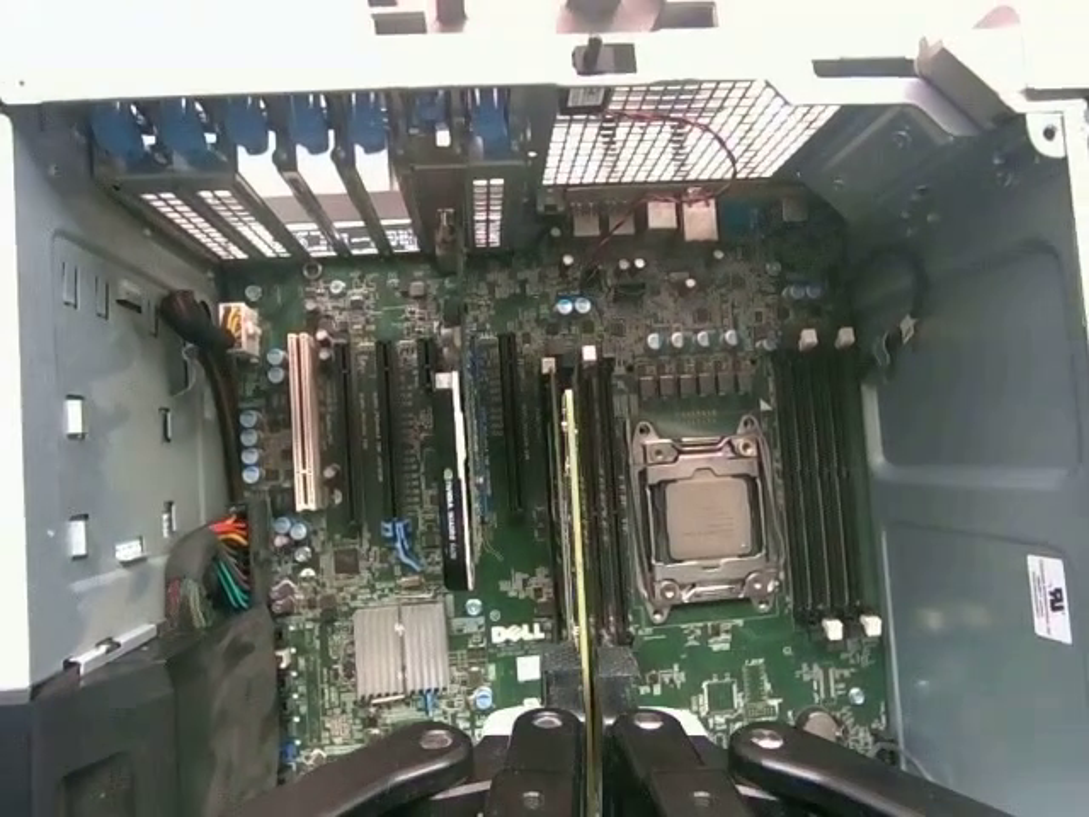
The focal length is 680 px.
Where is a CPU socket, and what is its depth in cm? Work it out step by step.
Location: (708, 545)
Opposite edges: (701, 437), (711, 599)
Span in pixels = sqrt((711 - 701)^2 + (599 - 437)^2) = 162 px
Actual span ≈ 8.3 cm
Distance from the camera = focal length * actual span / span in pixels = 680 * 8.3 / 162 = 34.8 cm
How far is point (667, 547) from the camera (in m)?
0.343
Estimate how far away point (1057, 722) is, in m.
0.248
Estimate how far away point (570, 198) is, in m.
0.329
